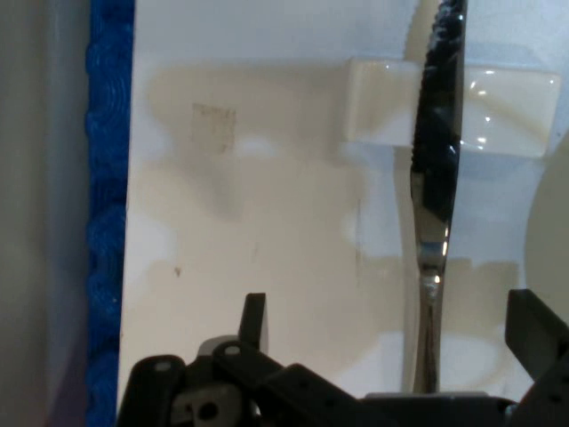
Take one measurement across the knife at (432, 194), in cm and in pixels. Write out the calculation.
Real span ≈ 1.7 cm
Edge pixels: (411, 193), (454, 197)
Span in the image = √((454 - 411)² + (197 - 193)²) = 43 px
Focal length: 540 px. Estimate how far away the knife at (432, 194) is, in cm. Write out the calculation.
Depth = focal length × real span / span in the image = 540 × 1.7 / 43 = 21.3 cm
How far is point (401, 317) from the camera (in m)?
0.246
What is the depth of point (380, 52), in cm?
21.6
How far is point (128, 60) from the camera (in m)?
0.440
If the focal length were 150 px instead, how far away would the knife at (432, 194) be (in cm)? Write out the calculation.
Depth = focal length × real span / span in the image = 150 × 1.7 / 43 = 5.9 cm
